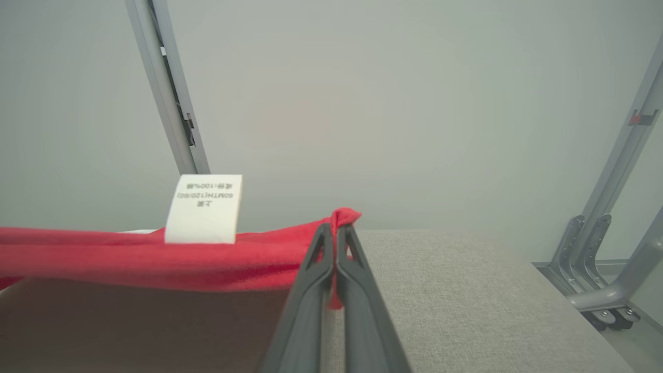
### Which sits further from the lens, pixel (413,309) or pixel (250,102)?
Pixel (250,102).

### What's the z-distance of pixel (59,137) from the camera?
About 591 millimetres.

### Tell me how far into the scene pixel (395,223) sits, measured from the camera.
About 688 millimetres.

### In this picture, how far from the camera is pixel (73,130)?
About 584 millimetres.

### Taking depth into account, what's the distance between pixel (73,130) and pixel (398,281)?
About 793 millimetres.

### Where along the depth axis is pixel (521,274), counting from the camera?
About 305 millimetres.

